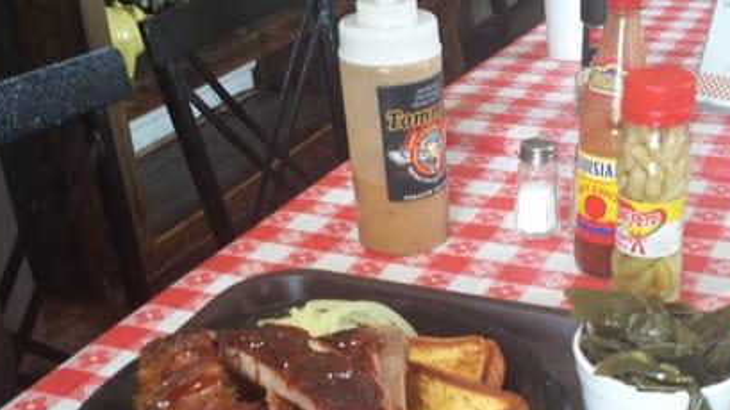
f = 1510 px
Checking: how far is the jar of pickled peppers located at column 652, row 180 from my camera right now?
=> Depth: 0.982 m.
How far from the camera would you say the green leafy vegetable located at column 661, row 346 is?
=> 0.893 m.
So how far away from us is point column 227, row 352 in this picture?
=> I'd say 0.885 m.
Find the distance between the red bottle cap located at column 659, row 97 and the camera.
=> Maybe 0.935 m.
